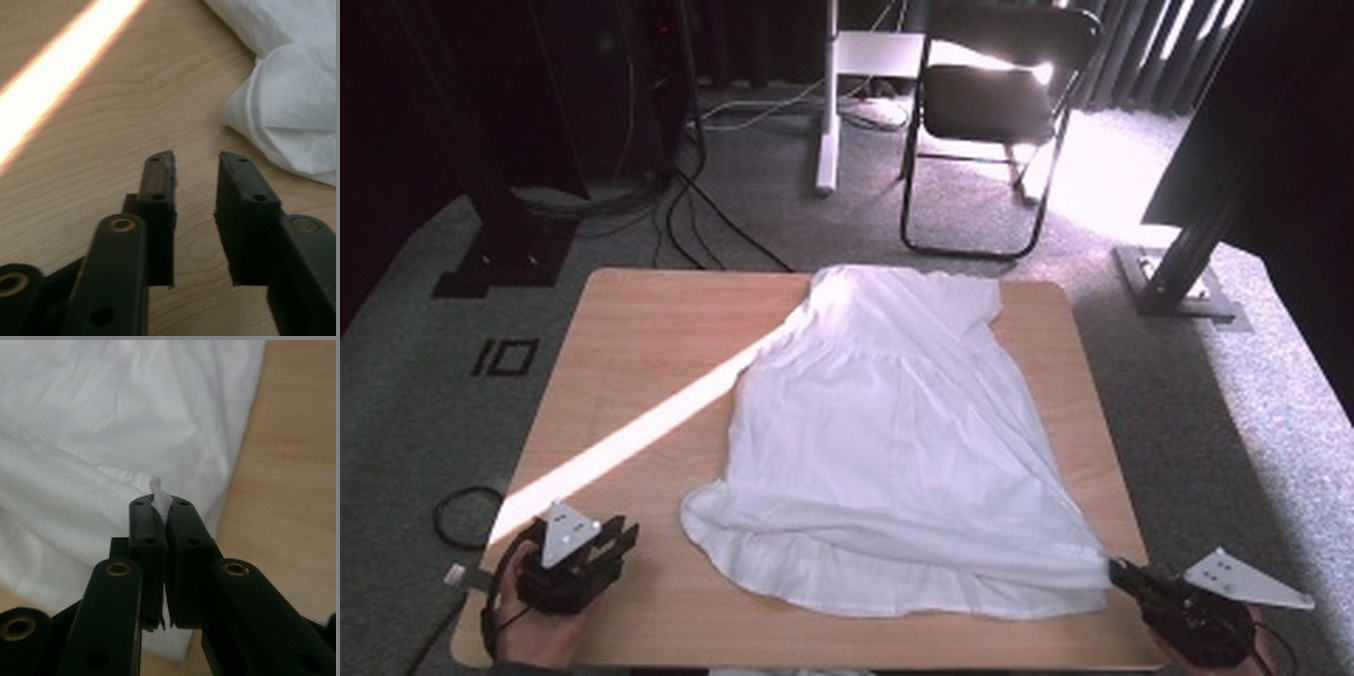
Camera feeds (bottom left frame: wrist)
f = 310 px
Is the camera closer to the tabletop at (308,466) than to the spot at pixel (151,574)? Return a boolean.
false
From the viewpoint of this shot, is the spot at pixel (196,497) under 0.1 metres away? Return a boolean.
false
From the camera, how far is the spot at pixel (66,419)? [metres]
Roughly 0.281 metres from the viewpoint.
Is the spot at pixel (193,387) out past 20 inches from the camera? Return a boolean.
false
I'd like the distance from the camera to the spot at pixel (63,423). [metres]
Around 0.278 metres.
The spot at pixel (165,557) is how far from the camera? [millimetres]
Maybe 86 millimetres.
